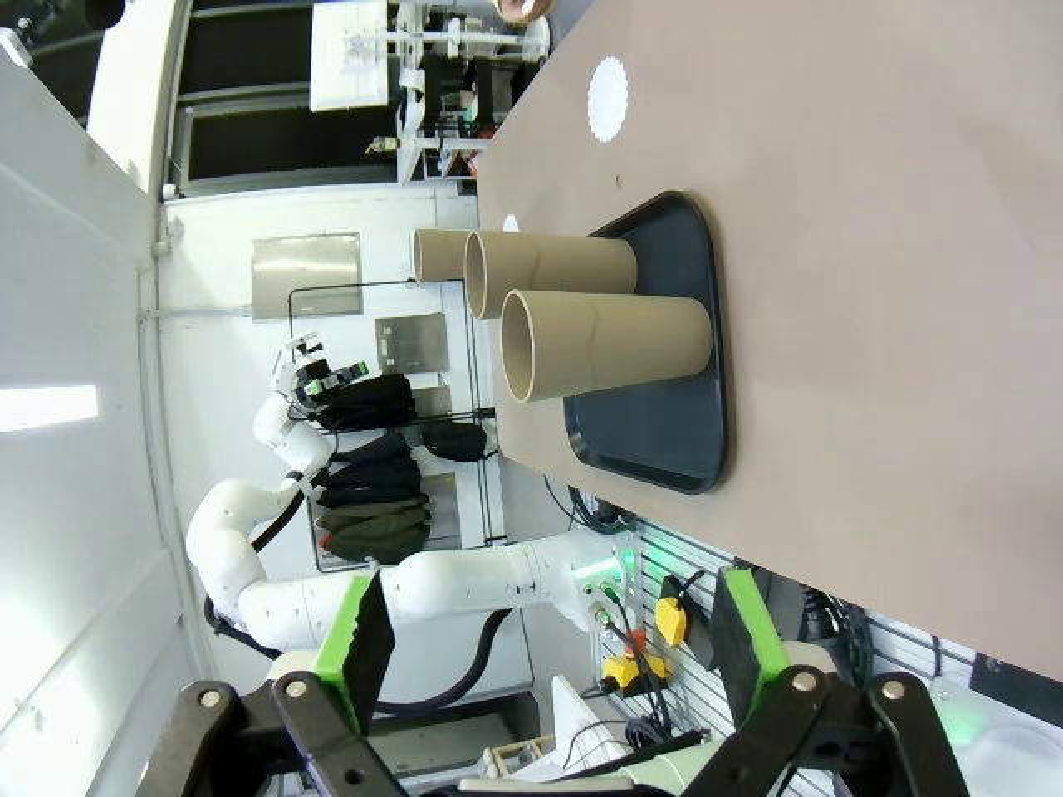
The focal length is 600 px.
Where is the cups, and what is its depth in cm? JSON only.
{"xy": [607, 347], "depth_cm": 44.1}
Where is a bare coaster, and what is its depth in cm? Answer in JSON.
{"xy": [610, 100], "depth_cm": 58.8}
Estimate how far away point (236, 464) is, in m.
3.79
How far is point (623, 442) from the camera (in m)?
0.66
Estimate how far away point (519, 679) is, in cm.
455.7
